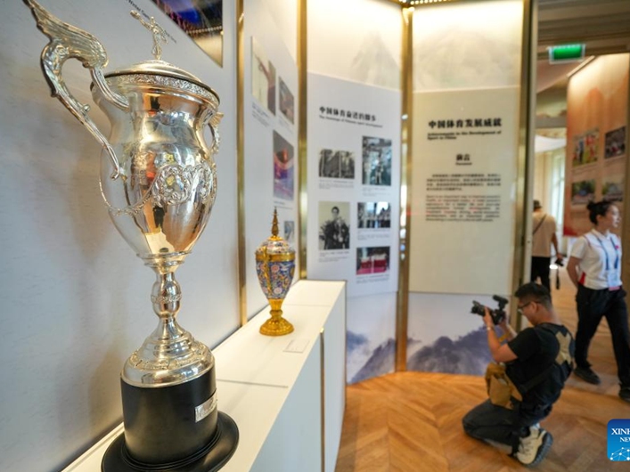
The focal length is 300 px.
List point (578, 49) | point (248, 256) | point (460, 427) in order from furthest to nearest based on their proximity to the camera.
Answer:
point (578, 49) → point (460, 427) → point (248, 256)

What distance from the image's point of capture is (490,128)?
2.50 meters

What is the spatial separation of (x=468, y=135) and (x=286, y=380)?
252cm

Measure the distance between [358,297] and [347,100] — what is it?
154cm

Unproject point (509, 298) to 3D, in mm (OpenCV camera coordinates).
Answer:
(1618, 525, 2544)

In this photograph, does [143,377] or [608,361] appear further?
[608,361]

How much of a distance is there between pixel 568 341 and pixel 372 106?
1.98m

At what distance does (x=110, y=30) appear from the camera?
0.57 meters

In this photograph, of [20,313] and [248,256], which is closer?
[20,313]

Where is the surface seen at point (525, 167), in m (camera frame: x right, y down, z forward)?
(1.71, -0.56, 2.49)

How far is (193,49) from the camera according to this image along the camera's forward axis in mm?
863

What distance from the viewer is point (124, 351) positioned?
1.96ft

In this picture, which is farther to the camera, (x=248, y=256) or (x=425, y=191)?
(x=425, y=191)

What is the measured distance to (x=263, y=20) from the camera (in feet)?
4.64

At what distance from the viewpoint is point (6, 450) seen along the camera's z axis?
397 mm

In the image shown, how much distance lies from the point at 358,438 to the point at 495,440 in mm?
805

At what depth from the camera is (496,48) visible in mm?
2440

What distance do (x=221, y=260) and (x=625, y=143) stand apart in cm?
464

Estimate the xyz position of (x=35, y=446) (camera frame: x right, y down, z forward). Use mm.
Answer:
(-419, 315, 434)

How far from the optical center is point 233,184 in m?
1.11

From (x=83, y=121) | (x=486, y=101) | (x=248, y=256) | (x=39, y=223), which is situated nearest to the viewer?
(x=83, y=121)

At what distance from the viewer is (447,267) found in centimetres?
257

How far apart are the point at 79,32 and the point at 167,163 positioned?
178 millimetres
